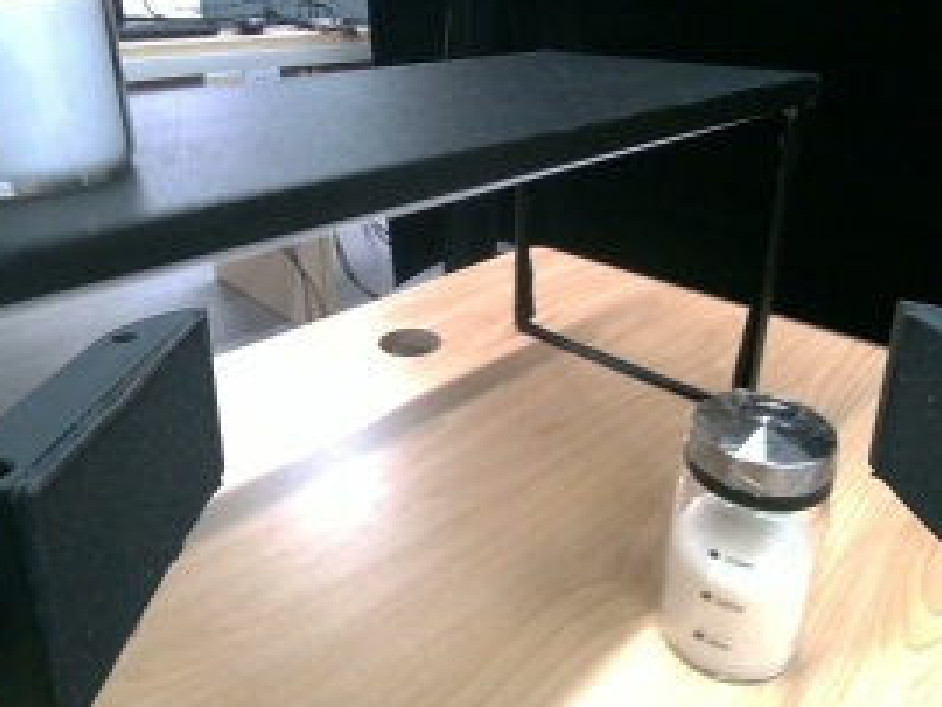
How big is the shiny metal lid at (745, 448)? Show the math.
Actual span ≈ 5.8 cm
Edge pixels: (690, 437), (834, 466)
Span in pixels = √((834 - 690)² + (466 - 437)²) = 147 px
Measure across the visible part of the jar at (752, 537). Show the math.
Actual span ≈ 5.9 cm
Edge pixels: (675, 524), (816, 548)
Span in pixels = √((816 - 675)² + (548 - 524)²) = 143 px
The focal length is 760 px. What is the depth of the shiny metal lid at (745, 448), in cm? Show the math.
Distance from the camera = focal length × actual span / span in pixels = 760 × 5.8 / 147 = 30.0 cm
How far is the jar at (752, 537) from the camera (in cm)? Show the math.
Distance from the camera = focal length × actual span / span in pixels = 760 × 5.9 / 143 = 31.4 cm
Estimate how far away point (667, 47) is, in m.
1.43
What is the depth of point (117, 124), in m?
0.21
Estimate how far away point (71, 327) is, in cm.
215.4
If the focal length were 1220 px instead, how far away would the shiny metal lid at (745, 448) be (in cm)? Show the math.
Distance from the camera = focal length × actual span / span in pixels = 1220 × 5.8 / 147 = 48.1 cm
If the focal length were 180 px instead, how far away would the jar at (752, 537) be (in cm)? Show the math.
Distance from the camera = focal length × actual span / span in pixels = 180 × 5.9 / 143 = 7.4 cm
